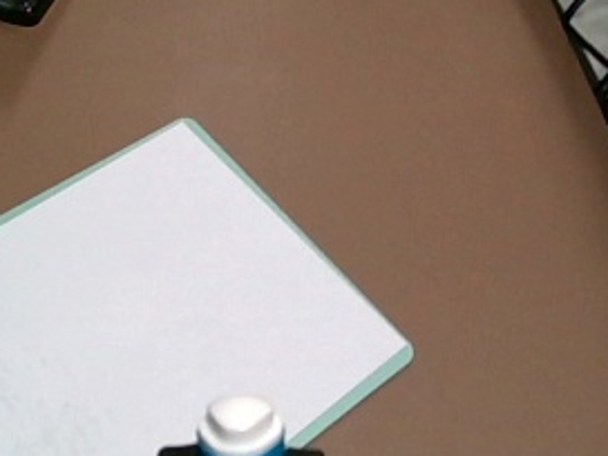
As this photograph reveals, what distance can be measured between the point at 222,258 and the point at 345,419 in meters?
0.120

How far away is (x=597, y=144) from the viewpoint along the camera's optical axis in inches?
23.58

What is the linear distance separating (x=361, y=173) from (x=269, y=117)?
75mm

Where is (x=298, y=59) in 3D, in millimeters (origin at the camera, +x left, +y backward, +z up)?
(4, -620, 122)

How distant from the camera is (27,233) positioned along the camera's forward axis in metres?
0.514

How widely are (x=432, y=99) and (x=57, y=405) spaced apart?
32.4cm

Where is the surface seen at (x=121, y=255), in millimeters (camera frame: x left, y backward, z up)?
(107, -511, -16)

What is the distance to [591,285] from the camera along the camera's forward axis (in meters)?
0.532

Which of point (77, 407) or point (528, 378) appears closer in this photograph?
point (77, 407)

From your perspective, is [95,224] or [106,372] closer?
[106,372]

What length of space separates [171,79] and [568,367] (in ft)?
1.052

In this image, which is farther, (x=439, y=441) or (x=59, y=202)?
(x=59, y=202)

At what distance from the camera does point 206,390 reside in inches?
18.42

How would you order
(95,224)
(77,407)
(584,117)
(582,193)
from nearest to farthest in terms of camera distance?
1. (77,407)
2. (95,224)
3. (582,193)
4. (584,117)

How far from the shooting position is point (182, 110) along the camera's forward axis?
22.92 inches

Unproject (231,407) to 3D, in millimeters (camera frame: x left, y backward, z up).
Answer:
(12, -149, -31)

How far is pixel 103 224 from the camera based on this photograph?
0.522 meters

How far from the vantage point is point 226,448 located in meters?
0.146

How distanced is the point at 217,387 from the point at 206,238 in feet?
0.320

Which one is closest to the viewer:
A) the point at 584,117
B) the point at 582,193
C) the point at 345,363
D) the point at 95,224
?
the point at 345,363

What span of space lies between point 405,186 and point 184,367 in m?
0.188

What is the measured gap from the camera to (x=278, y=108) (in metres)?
0.591

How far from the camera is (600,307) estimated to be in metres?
0.523
